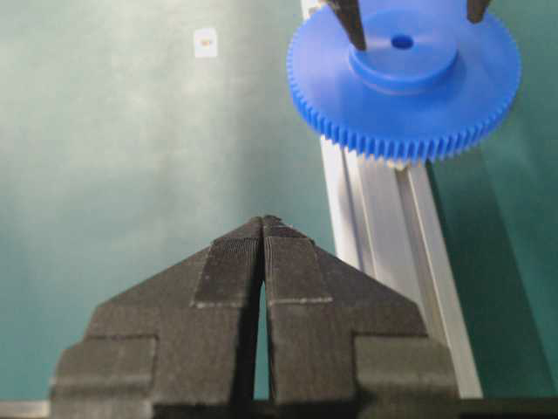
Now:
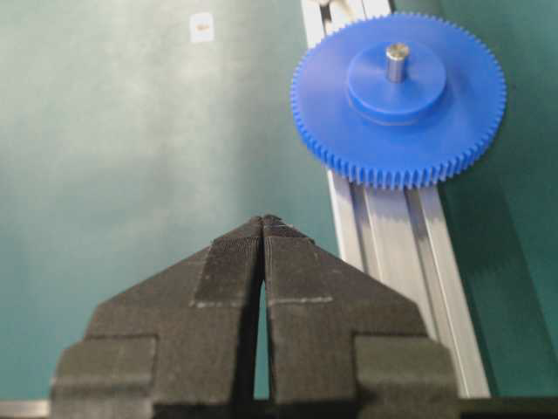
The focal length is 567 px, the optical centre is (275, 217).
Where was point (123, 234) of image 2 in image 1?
[126, 246]
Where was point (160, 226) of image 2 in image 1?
[163, 239]
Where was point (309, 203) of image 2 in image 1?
[310, 219]
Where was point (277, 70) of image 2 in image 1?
[280, 87]
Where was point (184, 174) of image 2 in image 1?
[187, 187]
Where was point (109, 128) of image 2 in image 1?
[113, 140]
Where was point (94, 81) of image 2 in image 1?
[99, 93]
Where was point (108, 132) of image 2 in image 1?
[112, 144]
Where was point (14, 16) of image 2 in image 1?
[19, 26]
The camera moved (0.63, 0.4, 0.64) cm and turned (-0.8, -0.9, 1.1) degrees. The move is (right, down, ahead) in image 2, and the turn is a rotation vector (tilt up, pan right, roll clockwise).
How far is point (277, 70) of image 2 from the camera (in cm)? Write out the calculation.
Same point in image 1: (280, 87)
Lens distortion: small
With the camera's turn undone = (280, 87) rotated by (0.8, 0.9, -1.1) degrees = (286, 78)
Disparity in x = 286 - 277 = 9 px, too small to triangulate
Depth: about 40.7 cm
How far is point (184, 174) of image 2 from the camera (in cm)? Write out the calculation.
Same point in image 1: (187, 187)
Lens distortion: small
With the camera's turn undone = (187, 187) rotated by (0.8, 0.9, -1.1) degrees = (195, 181)
Disparity in x = 195 - 184 = 11 px
Pixels from centre = 195 - 275 = -80 px
Depth = (focal length * move right - pixels from centre * move ahead) / disparity = (567 * 0.63 - (-80) * 0.64) / 11 = (357.21 - (-51.2)) / 11 = 408.41 / 11 = 37.1 cm
